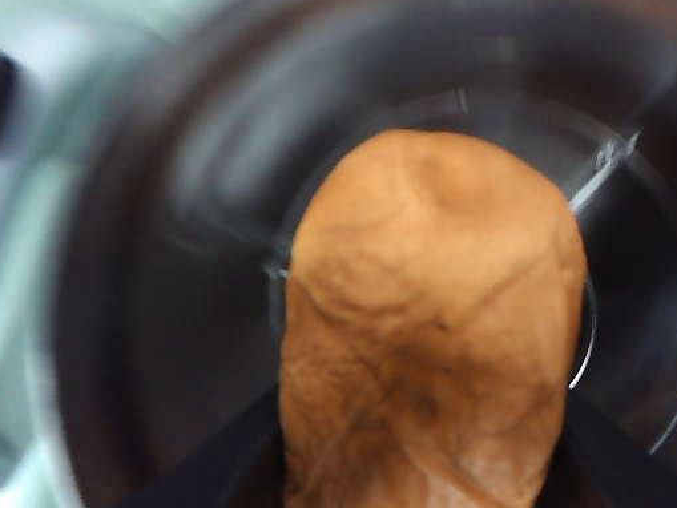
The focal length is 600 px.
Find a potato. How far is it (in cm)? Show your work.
Location: (435, 281)
Endpoints: (284, 341), (570, 361)
Size in the image = sqrt((570 - 284)^2 + (361 - 341)^2) = 287 px
Physical size ≈ 4.7 cm
Distance = focal length * physical size / size in the image = 600 * 4.7 / 287 = 9.8 cm
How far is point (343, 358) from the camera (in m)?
0.094
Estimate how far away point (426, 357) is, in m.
0.094
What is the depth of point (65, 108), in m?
0.140
